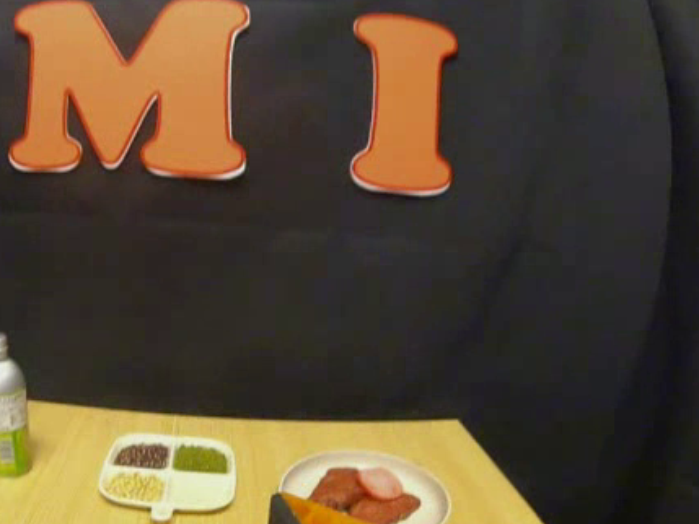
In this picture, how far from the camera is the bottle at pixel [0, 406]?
roughly 17.9 inches
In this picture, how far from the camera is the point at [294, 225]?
roughly 31.5 inches
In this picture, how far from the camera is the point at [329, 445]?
roughly 25.7 inches
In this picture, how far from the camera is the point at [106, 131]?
roughly 28.6 inches
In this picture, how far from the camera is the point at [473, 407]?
roughly 35.8 inches
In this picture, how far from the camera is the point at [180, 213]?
roughly 30.2 inches
